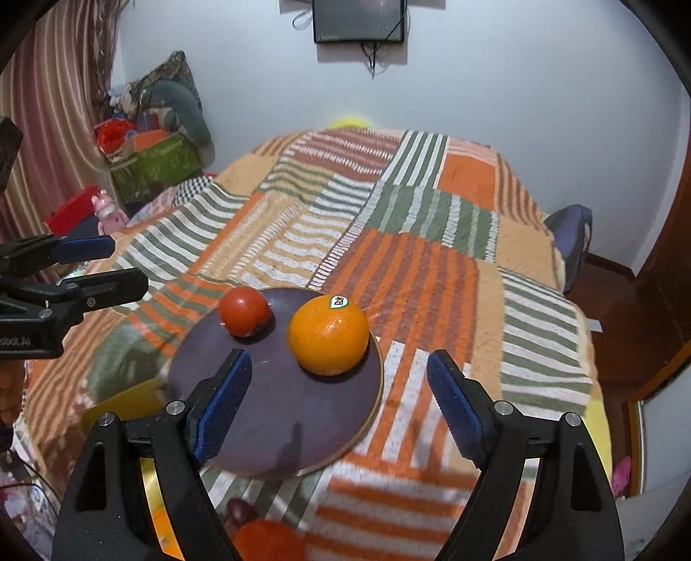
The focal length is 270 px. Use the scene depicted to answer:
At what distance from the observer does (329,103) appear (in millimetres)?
1066

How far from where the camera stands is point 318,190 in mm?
431

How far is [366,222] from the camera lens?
390 mm

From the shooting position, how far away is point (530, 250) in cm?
34.7

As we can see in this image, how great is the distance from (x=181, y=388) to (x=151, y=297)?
0.158m

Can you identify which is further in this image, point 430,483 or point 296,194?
point 296,194

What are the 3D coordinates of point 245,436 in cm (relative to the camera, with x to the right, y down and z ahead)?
(-7.3, 11.8, 17.8)

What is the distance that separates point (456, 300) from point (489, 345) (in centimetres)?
6.3

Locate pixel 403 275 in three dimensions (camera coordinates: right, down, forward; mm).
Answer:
(75, -12, 301)

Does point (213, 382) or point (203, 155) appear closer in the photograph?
point (213, 382)

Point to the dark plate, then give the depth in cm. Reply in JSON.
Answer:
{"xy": [275, 432], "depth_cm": 18.3}

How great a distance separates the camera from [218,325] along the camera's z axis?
0.837 feet

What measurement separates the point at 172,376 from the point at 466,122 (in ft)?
4.406

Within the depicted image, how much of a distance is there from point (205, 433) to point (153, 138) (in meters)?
1.599

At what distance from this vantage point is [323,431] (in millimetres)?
178

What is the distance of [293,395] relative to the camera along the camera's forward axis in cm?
20.8

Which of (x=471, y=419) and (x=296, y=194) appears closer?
(x=471, y=419)

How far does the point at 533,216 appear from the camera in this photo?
0.428 m
